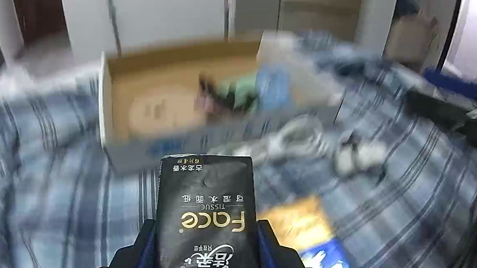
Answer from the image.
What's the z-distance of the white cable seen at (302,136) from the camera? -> As far as I can tell, the white cable seen at (302,136) is 23.4 cm from the camera.
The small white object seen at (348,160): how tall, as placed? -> As it sits, the small white object seen at (348,160) is 2.8 cm tall.
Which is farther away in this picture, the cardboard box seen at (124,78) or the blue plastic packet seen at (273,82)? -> As for the cardboard box seen at (124,78) and the blue plastic packet seen at (273,82), the farther away is the cardboard box.
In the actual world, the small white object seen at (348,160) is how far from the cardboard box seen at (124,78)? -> Measured point to point, the small white object seen at (348,160) and the cardboard box seen at (124,78) are 29.4 cm apart.
